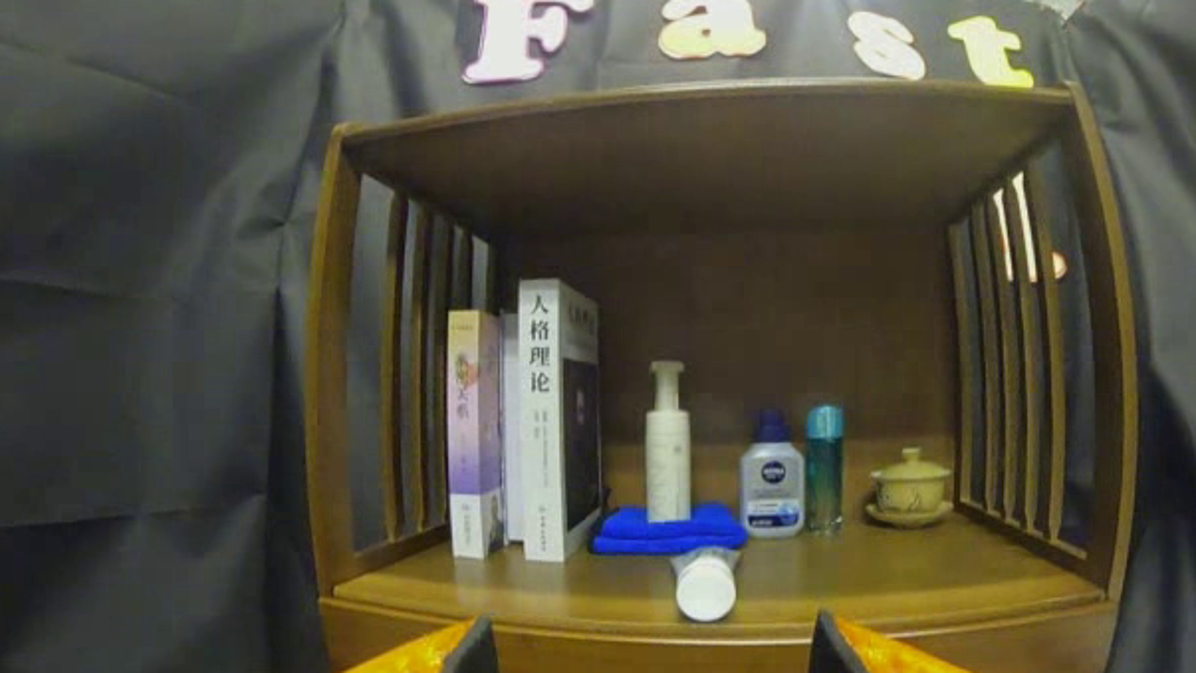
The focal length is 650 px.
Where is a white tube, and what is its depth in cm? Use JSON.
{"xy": [705, 570], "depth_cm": 37.1}
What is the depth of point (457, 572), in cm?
46.4
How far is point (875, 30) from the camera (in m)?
1.321
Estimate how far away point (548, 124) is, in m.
0.431
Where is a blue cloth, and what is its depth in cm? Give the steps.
Location: (625, 537)
Endpoints: (595, 533), (741, 526)
Size in pixels = √((741 − 595)² + (533 − 526)²) = 146 px
Physical size ≈ 12.8 cm
Distance = focal length × physical size ÷ size in pixels = 650 × 12.8 ÷ 146 = 57.0 cm
